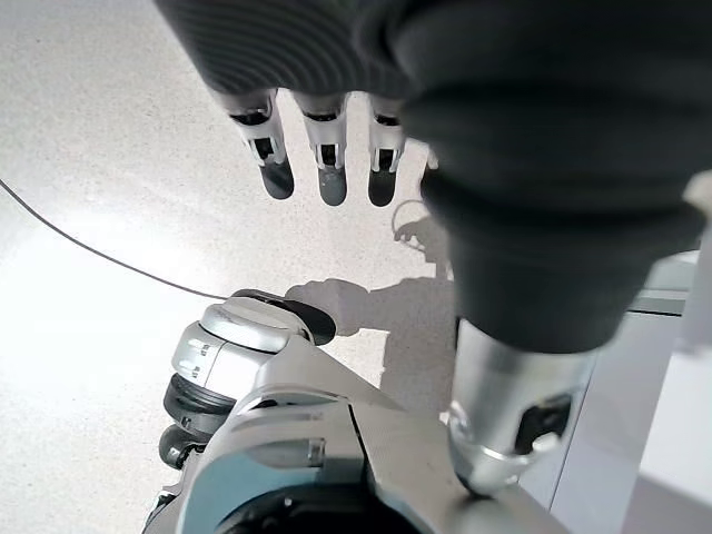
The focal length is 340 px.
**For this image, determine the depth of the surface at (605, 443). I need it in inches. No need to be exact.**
21 in.

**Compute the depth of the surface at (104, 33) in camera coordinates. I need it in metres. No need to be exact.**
0.60 m.

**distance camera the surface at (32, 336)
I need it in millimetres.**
570 mm.

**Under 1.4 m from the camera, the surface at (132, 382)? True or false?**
True.

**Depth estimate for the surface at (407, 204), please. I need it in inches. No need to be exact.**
29 in.

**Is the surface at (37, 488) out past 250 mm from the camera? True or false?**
True.

